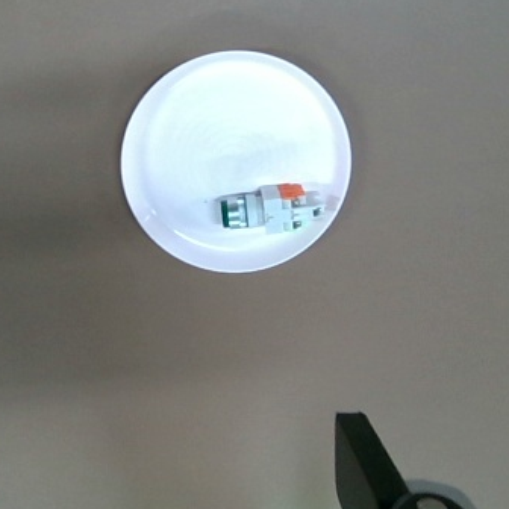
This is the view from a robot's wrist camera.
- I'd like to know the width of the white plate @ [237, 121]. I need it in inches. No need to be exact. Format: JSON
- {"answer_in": 7}
